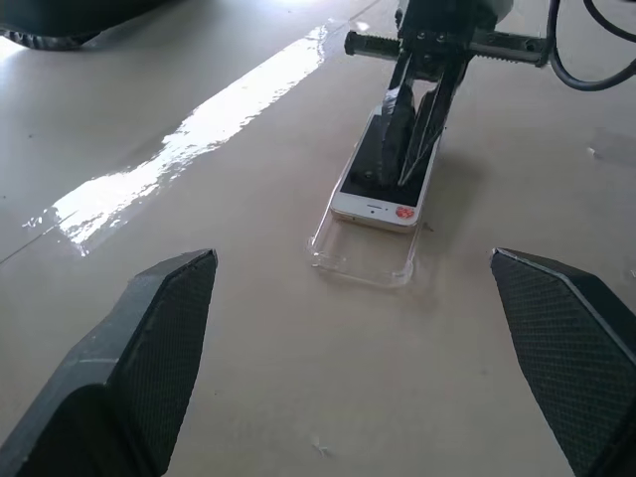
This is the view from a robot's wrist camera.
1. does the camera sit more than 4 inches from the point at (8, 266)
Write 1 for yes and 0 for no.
1
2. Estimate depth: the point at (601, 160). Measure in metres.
0.274 metres
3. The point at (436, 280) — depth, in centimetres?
20.3 centimetres
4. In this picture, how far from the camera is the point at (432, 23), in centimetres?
21.5 centimetres
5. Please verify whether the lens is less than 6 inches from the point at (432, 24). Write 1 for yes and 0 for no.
0
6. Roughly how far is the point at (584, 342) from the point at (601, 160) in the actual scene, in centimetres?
27.0 centimetres
